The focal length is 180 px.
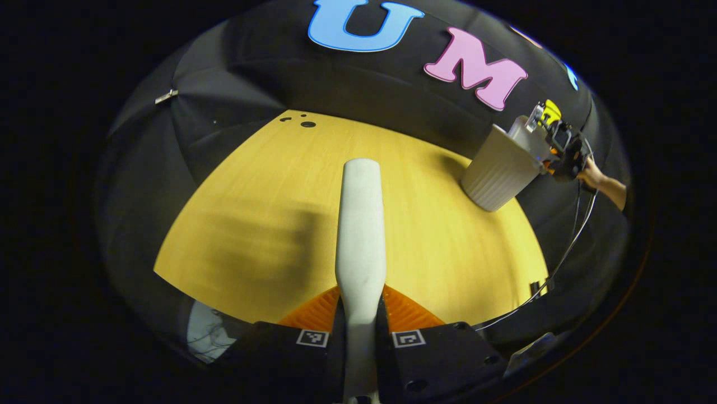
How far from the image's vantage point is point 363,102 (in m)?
0.591

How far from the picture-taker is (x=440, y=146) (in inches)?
27.88

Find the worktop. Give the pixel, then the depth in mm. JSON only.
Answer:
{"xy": [251, 186], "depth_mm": 337}

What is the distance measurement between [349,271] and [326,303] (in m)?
0.035

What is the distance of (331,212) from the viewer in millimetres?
339

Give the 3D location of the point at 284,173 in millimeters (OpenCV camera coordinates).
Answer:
(-170, -83, 385)

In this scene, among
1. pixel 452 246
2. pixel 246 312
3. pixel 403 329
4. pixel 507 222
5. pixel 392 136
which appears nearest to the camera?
pixel 403 329

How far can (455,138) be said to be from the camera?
652mm

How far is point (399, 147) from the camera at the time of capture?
2.009 feet

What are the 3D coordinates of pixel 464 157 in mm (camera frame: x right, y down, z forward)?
(518, -262, 738)

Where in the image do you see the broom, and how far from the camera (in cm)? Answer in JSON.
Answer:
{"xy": [361, 235], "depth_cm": 12.0}

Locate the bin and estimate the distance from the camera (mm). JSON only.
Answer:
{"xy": [499, 173], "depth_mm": 384}

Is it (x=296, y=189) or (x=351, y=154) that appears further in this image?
(x=351, y=154)

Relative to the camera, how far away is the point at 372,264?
0.361 ft

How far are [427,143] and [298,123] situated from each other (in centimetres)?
55.5

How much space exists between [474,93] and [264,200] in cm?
76.4

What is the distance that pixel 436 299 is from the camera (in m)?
0.254

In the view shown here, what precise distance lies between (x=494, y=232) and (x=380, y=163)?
0.422 m

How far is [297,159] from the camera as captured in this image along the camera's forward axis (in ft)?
1.410

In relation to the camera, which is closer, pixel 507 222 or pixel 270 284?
pixel 270 284
